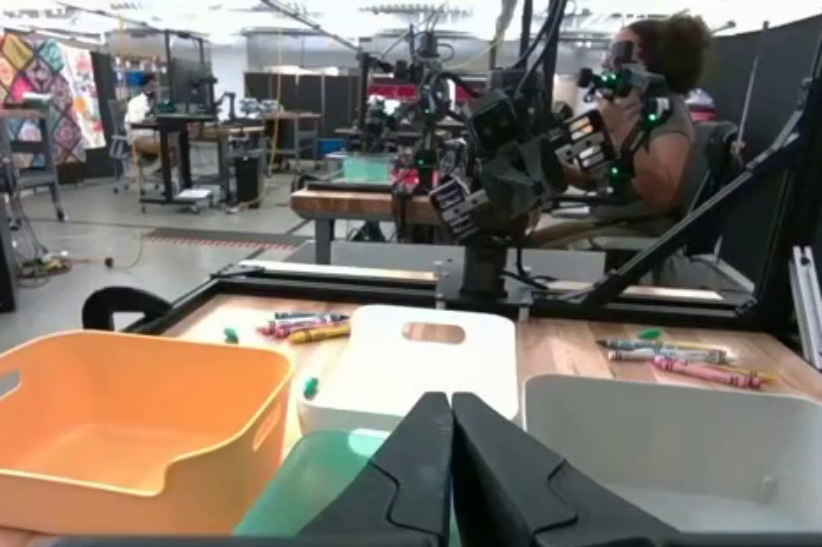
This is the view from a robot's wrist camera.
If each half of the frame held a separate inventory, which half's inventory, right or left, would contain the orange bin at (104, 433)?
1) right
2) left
2) left
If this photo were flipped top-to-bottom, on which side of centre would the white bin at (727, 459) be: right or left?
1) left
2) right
2) right
